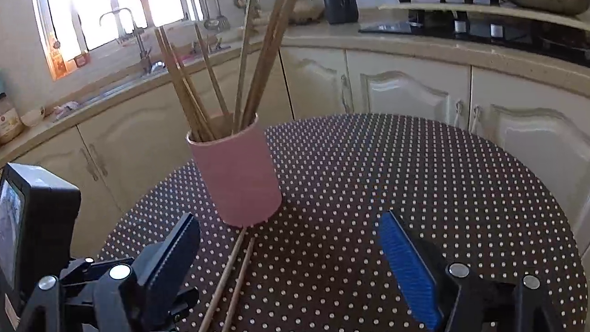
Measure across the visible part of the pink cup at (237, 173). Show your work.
Real span ≈ 7.7 cm
Edge pixels: (205, 184), (273, 163)
Apparent span = √((273 - 205)² + (184 - 163)²) = 71 px
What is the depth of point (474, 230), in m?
0.221
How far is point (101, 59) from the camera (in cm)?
120.3
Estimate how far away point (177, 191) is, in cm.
39.4
